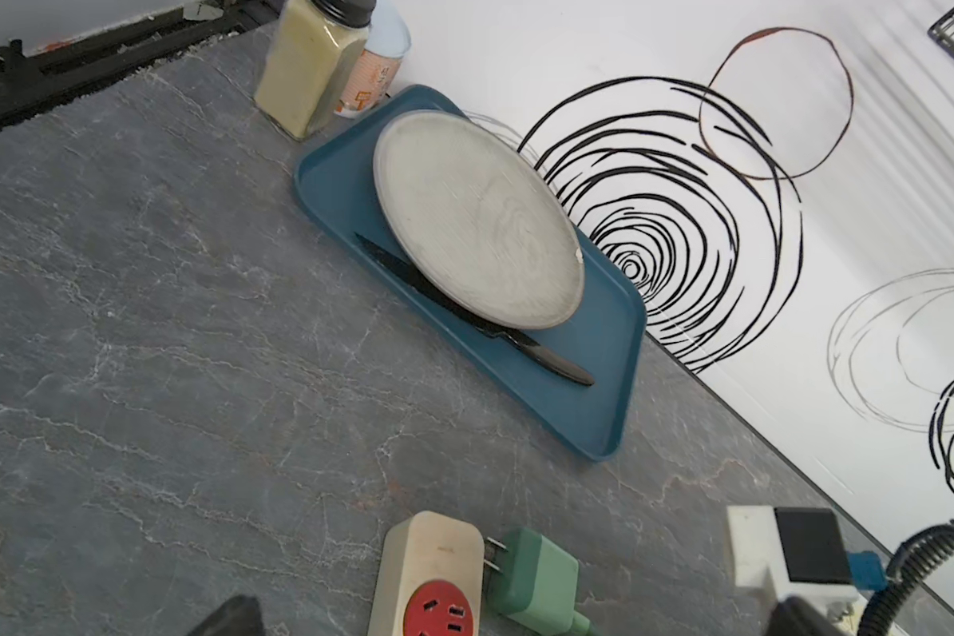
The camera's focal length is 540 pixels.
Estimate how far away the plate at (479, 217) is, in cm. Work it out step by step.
Real span ≈ 20.1 cm
Edges: (390, 122), (564, 322)
Span in the image = sqrt((564 - 390)^2 + (322 - 122)^2) = 265 px
Depth = focal length * real span / span in the image = 540 * 20.1 / 265 = 41.0 cm
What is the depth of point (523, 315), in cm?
41.0
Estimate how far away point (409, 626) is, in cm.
24.3
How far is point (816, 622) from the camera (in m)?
0.084
